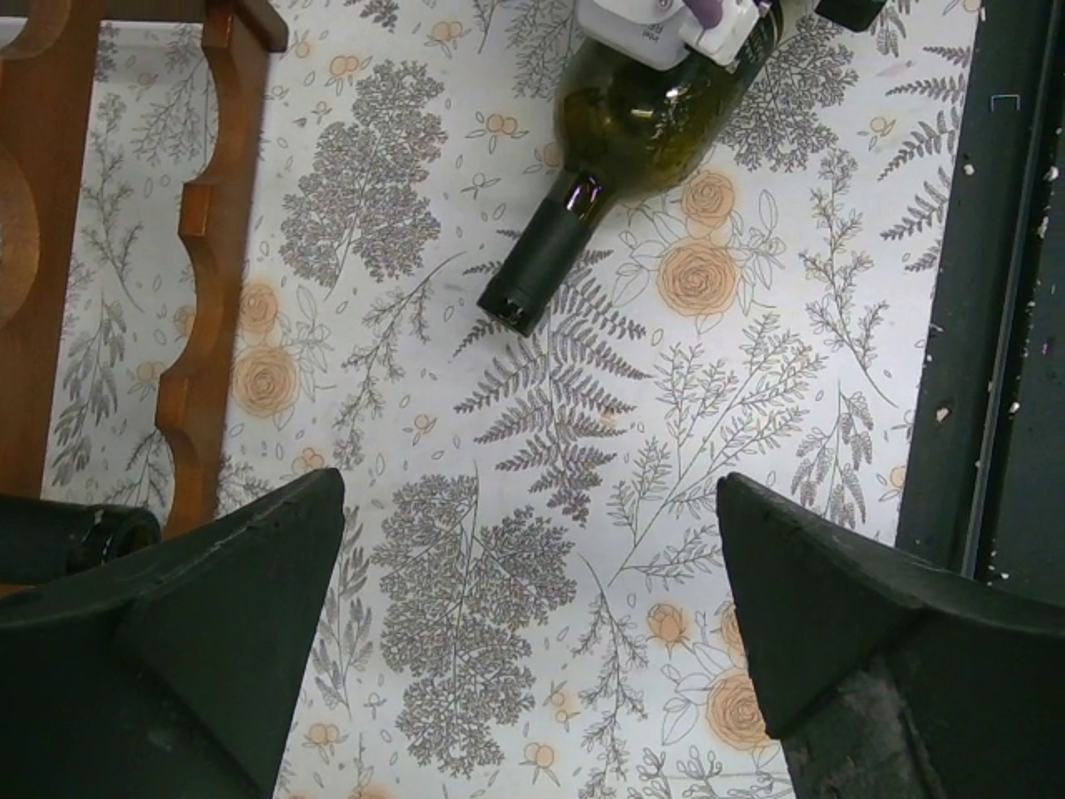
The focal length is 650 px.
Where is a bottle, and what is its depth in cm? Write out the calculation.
Pixel: (638, 125)
Endpoints: (555, 107), (676, 185)
Apparent size = sqrt((676 - 555)^2 + (185 - 107)^2) = 144 px
Physical size: about 6.3 cm
Distance from the camera = focal length * physical size / apparent size = 650 * 6.3 / 144 = 28.4 cm
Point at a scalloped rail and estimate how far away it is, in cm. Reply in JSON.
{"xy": [245, 32], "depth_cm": 33.6}
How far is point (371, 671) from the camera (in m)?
0.342
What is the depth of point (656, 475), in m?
0.327
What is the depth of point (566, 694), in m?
0.329
